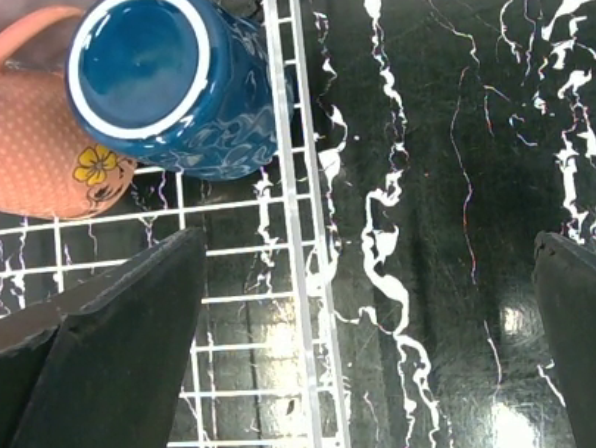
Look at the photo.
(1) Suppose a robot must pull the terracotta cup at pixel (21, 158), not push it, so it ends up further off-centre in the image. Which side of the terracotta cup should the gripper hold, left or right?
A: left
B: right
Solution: A: left
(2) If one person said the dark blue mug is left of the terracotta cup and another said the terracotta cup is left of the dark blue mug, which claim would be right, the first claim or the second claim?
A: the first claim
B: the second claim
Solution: B: the second claim
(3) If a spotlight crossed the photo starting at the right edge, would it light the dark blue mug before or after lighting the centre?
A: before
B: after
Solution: B: after
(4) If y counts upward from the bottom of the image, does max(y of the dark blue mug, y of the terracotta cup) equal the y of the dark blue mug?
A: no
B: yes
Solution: B: yes
